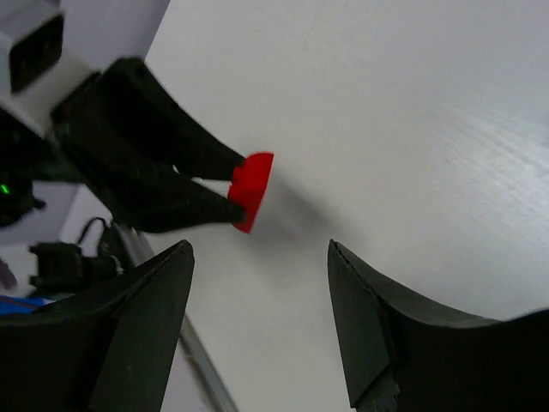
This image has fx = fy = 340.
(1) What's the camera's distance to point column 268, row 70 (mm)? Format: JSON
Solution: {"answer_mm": 433}
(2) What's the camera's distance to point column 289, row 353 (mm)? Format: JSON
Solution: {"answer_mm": 363}
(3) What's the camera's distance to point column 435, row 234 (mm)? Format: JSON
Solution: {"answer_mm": 280}
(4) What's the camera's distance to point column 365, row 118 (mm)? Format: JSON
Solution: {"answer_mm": 334}
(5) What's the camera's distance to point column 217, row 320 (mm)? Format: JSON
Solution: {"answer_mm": 442}
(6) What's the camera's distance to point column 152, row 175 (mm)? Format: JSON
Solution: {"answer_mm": 214}
